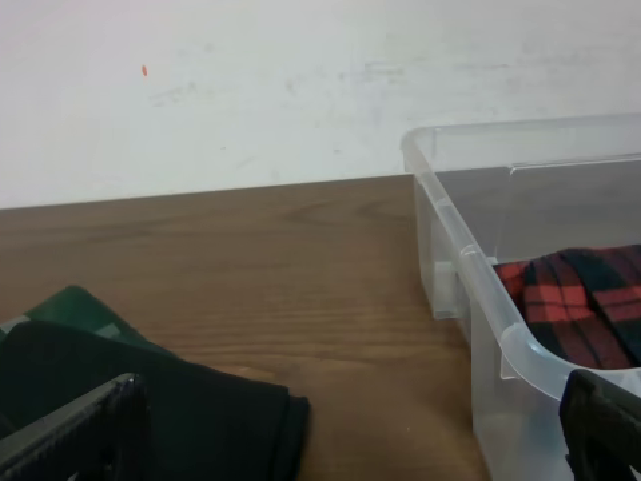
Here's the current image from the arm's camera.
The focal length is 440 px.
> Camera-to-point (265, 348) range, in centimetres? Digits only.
35.2
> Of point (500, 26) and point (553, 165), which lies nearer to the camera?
point (553, 165)
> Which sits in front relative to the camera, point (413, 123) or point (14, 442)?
point (14, 442)
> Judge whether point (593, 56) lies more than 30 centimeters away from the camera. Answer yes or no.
yes
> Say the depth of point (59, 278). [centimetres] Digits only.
46.9
